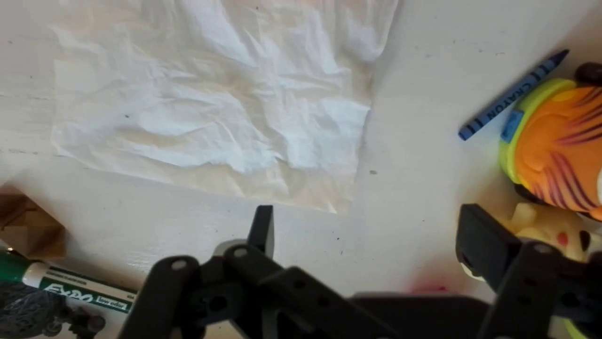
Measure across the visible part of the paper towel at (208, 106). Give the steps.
Physical span ≈ 20.6 cm
Endpoints: (56, 106), (370, 106)
Apparent span = 370 − 56 = 314 px
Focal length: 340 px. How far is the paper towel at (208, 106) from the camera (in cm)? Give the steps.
Depth = focal length × physical span / apparent span = 340 × 20.6 / 314 = 22.3 cm
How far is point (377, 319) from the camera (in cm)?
7.6
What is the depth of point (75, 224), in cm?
26.2
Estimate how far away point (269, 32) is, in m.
0.212
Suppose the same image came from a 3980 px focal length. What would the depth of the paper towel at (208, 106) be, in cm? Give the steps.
Depth = focal length × physical span / apparent span = 3980 × 20.6 / 314 = 261.1 cm
